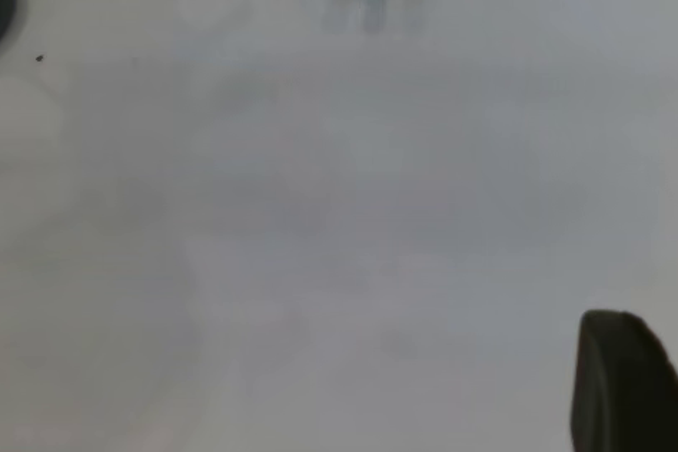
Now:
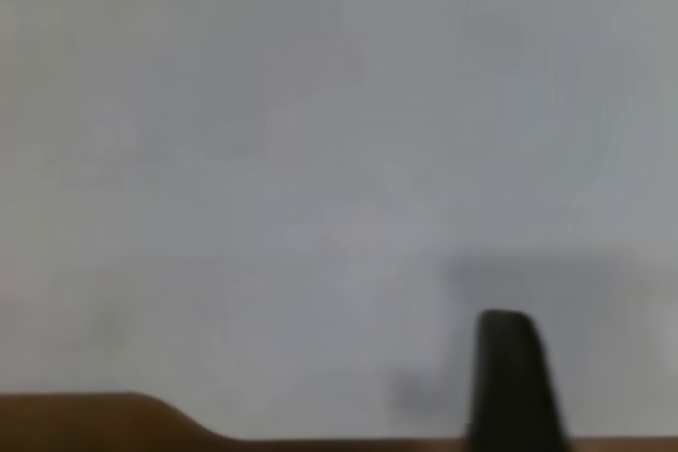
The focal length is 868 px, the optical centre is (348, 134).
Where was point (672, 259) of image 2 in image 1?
hidden
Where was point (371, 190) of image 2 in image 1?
[342, 272]
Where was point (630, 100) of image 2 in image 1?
[589, 202]
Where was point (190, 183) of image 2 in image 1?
[168, 258]
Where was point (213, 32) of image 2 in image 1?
[205, 127]
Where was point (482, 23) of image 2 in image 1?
[452, 131]
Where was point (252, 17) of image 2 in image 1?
[242, 117]
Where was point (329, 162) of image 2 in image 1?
[304, 244]
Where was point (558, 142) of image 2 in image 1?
[523, 235]
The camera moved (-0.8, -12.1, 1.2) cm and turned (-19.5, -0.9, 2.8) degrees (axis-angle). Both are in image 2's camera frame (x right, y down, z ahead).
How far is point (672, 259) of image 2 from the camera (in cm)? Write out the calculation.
Same point in image 1: hidden, so can't triangulate
Depth ≈ 46.2 cm
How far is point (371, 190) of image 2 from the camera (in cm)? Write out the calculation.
Same point in image 1: (342, 272)
Lens distortion: small
Without the rotation = (342, 272) rotated by (19.5, 0.9, -2.8) degrees = (355, -26)
Parallax in y = -26 - 190 = -216 px
Pixels from centre = -26 - 134 = -160 px
Depth = (focal length × move down - pixels from centre × move ahead) / parallax = (868 × (-12.1) - (-160) × 1.2) / (-216) = (-10502.8 - (-192)) / (-216) = -10310.8 / (-216) = 47.7 cm
